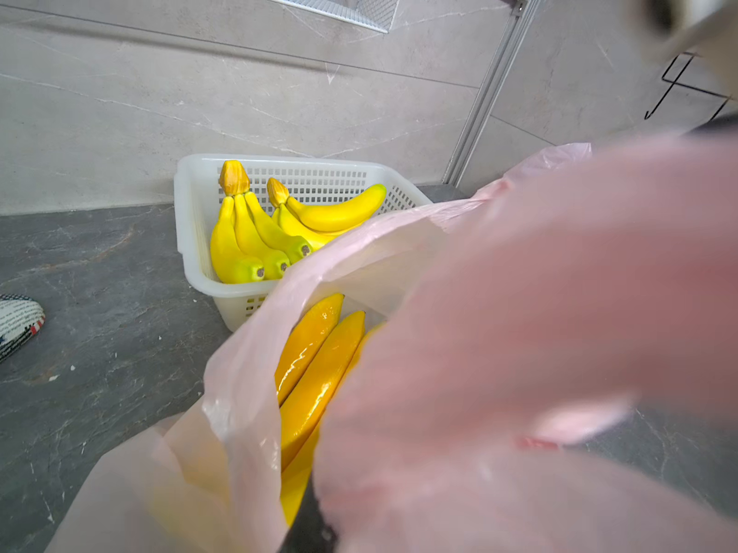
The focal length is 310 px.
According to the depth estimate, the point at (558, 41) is 680 mm from the camera.
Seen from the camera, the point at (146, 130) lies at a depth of 437 mm.
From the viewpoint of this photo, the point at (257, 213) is 395 mm away.
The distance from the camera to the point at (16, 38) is 315 mm.
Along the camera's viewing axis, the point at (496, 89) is 791 mm out.
